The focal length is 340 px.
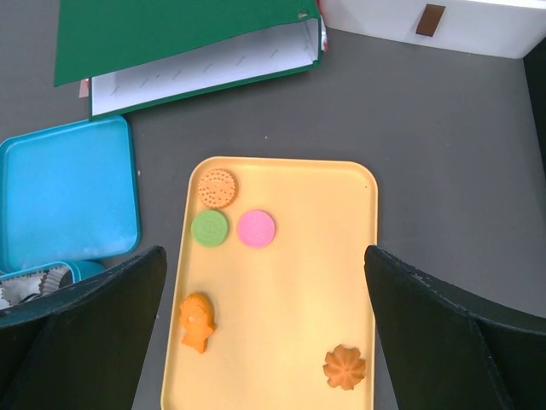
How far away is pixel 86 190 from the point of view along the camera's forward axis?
1.400 feet

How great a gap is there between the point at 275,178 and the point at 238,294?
0.141 m

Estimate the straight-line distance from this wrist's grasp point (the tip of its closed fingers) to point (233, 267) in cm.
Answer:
24.6

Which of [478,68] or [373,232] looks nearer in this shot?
[373,232]

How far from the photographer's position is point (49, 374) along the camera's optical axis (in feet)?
0.229

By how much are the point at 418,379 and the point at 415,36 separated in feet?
1.410

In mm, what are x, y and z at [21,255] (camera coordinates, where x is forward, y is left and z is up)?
(418, 318, -61)

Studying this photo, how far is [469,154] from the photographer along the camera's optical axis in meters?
0.387

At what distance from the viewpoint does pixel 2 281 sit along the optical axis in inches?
15.34

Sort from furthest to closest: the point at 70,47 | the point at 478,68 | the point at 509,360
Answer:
the point at 478,68, the point at 70,47, the point at 509,360

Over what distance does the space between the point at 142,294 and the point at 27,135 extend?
1.486 ft

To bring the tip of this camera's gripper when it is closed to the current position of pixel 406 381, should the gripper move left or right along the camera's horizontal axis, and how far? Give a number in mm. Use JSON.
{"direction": "right", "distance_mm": 46}

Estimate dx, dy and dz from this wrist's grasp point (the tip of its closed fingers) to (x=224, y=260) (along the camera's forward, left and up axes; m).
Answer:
(0.240, 0.052, -0.040)

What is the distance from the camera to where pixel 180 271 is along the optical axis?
384 mm

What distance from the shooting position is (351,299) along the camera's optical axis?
0.365m

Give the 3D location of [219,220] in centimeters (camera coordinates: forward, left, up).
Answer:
(39.2, 6.2, -1.5)

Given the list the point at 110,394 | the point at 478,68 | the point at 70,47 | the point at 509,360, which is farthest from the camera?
the point at 478,68

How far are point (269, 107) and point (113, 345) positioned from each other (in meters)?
0.371

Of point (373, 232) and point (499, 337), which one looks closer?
point (499, 337)

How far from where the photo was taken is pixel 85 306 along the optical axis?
0.083 m

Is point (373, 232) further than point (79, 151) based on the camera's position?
No

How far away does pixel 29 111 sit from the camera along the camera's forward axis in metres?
0.463

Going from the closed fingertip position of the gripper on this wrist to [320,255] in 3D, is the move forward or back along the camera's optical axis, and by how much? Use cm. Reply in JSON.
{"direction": "forward", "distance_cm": 22.9}

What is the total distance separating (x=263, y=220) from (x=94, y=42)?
0.269m

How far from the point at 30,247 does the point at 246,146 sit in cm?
30.2

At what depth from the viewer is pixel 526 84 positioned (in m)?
0.397

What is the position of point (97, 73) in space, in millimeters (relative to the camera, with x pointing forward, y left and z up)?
(345, 183, 139)
